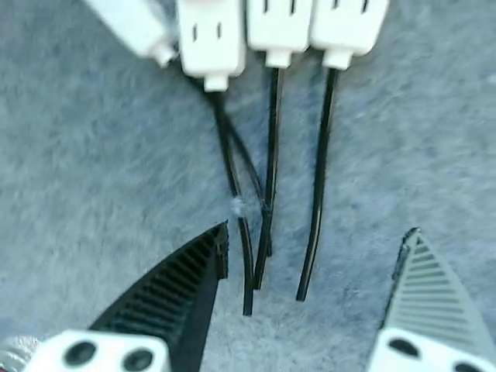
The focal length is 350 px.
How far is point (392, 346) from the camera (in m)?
0.074
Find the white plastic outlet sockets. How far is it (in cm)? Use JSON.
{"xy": [271, 32], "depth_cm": 16.9}
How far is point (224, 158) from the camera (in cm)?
20.9
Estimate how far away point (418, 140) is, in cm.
18.2
